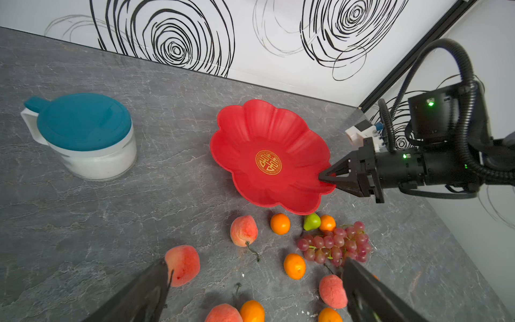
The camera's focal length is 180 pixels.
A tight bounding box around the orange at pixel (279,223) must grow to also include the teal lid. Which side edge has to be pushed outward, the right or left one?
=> left
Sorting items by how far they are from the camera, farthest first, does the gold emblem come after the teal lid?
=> no
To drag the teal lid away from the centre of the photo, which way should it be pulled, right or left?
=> left
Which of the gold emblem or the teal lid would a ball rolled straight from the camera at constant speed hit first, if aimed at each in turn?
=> the teal lid
